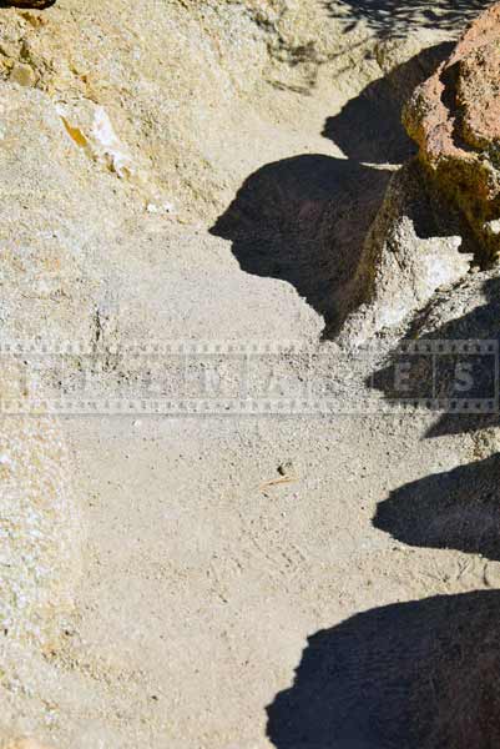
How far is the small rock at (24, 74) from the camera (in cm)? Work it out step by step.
Edge pixels: (9, 77), (35, 77)
True size ≈ 25.5 cm
Size in the image = 35 - 9 = 26 px
Focal length ≈ 1040 px
Distance from the camera = focal length × true size / size in the image = 1040 × 25.5 / 26 = 1020.0 cm
